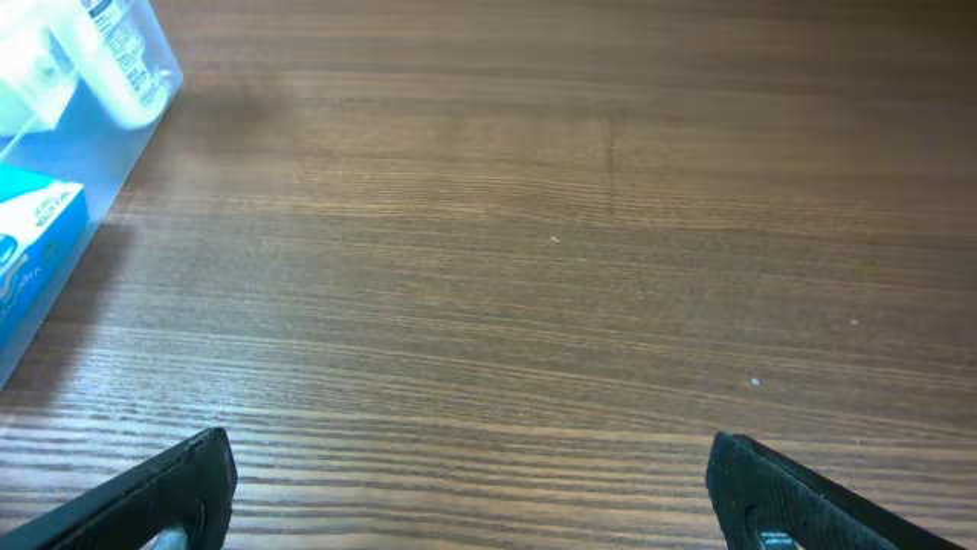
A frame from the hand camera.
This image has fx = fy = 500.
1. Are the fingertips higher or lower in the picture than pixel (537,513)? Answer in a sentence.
In the picture, the fingertips appear higher than pixel (537,513).
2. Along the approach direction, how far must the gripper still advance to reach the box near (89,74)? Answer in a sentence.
The forward distance from the fingertips along the tool axis to the box near (89,74) is 0.193 metres.
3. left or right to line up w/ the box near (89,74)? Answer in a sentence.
For alignment with the box near (89,74), the direction of travel is left.
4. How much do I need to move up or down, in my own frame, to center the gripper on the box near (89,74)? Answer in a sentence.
The up/down offset of the box near (89,74) from the tool axis, in the gripper's own frame, is 0.060 metres up.
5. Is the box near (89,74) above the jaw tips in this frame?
Yes.
